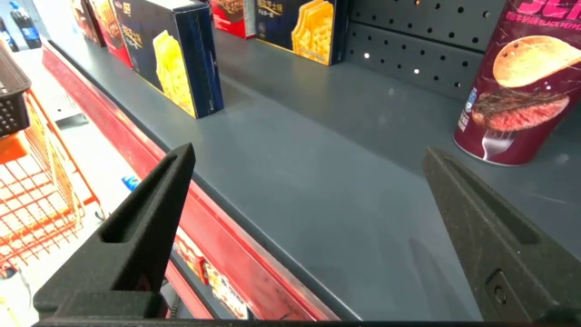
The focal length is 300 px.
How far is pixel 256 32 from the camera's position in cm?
50.9

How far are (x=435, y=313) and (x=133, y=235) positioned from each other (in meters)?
0.175

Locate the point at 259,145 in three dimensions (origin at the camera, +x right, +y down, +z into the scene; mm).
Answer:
(-27, -17, 289)

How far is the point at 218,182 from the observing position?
0.819 ft

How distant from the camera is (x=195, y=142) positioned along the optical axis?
0.290m

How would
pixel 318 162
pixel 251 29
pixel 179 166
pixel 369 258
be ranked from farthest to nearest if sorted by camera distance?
pixel 251 29 → pixel 318 162 → pixel 369 258 → pixel 179 166

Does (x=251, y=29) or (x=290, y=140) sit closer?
(x=290, y=140)

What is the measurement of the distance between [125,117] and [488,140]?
373 mm

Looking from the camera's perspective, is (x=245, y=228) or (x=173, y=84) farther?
(x=173, y=84)

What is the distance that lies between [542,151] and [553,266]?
11.82 inches

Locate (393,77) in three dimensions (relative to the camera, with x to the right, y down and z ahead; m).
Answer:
(0.148, -0.120, 0.414)

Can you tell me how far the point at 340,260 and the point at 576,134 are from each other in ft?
1.008

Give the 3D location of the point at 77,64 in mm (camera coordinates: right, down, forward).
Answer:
(-306, -145, 432)

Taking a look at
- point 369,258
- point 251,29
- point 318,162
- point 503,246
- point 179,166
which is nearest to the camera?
point 503,246

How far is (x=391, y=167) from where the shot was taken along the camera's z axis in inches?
10.75

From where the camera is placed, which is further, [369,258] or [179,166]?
[369,258]

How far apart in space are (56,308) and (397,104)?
36.3 cm

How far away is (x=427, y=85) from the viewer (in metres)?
0.390

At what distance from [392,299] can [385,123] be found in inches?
7.87

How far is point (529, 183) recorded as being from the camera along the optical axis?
26.4 centimetres

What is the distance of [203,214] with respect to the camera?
23.7 cm

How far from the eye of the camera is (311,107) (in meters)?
0.347

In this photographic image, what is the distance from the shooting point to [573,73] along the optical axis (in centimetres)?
21.9
